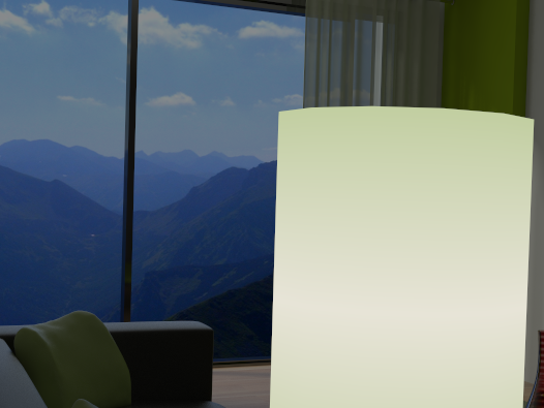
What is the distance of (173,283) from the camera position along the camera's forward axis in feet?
40.0

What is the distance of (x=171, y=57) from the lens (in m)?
12.1

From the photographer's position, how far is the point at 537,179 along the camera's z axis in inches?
224

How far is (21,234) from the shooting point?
38.3 ft

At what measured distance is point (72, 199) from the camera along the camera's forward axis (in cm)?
1187

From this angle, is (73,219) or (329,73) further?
(73,219)

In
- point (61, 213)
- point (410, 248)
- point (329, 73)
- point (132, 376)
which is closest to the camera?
point (410, 248)

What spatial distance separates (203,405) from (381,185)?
269 centimetres

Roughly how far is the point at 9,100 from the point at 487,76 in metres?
7.20

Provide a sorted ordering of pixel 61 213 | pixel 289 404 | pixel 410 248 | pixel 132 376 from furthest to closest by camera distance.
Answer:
pixel 61 213, pixel 132 376, pixel 289 404, pixel 410 248

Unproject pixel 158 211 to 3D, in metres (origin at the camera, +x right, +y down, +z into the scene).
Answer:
(-1.46, 0.10, 12.15)

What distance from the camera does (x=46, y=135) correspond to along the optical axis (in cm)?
1175

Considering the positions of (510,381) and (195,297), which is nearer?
(510,381)

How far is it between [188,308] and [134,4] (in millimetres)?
6873

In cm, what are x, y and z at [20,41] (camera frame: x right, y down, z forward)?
(-306, -198, 1161)

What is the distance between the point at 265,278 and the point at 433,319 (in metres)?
11.4

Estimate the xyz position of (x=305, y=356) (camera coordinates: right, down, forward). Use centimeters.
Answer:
(3, 15, 91)

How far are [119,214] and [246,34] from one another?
288cm

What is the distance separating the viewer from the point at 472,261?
2.88ft

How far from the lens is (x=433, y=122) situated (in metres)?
0.86

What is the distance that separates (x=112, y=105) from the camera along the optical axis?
12.0 m

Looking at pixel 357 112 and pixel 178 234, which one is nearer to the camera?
pixel 357 112

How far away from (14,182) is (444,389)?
1125cm
